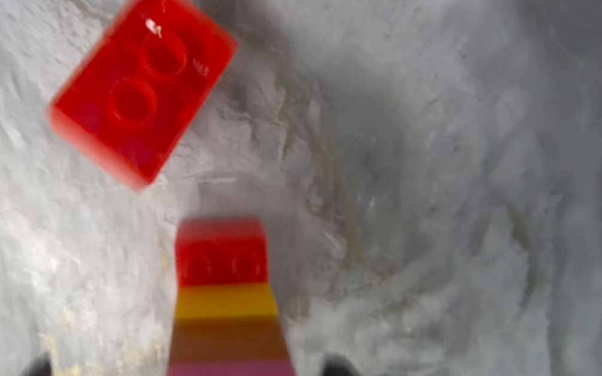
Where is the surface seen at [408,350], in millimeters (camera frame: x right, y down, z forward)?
(39, 59, 180)

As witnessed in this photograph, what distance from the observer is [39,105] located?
4.94 inches

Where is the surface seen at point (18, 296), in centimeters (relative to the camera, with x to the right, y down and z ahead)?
(-11.1, 4.1, 13.8)

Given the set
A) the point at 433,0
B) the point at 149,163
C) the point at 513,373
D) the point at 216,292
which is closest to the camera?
the point at 149,163

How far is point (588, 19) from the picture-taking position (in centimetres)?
16.7

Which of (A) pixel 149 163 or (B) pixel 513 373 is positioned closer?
(A) pixel 149 163

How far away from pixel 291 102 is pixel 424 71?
48 mm

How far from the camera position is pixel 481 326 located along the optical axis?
0.184 meters

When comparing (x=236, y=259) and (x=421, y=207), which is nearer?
(x=236, y=259)

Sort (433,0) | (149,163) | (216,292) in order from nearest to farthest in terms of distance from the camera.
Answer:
(149,163)
(216,292)
(433,0)

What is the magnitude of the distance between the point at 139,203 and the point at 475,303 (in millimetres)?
135

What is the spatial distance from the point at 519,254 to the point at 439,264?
30 mm

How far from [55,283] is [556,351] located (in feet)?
0.655

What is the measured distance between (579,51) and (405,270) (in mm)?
93

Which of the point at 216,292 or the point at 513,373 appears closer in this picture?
the point at 216,292

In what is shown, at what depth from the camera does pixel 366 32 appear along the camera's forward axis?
0.149 m

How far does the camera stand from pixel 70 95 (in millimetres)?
97

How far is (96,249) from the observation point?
0.142 meters

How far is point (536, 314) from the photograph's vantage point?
0.618ft

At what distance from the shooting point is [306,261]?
0.162 m

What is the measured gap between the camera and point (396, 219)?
6.55 inches

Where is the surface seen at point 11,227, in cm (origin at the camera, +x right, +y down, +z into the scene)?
(-11.0, 1.5, 13.2)

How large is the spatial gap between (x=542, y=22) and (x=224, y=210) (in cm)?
12.7
